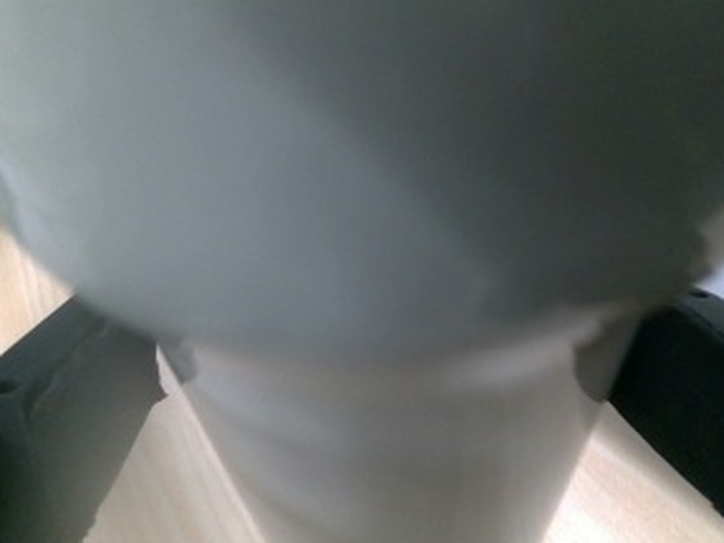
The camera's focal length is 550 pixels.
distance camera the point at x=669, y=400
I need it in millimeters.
83 mm
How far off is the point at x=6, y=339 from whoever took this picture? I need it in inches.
9.9 in
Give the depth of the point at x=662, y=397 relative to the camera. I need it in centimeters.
8.4 cm
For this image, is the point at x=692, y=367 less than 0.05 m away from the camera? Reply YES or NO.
NO
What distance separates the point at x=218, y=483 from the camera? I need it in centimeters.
19.4 cm
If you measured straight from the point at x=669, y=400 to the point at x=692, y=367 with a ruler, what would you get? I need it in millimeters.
7 mm
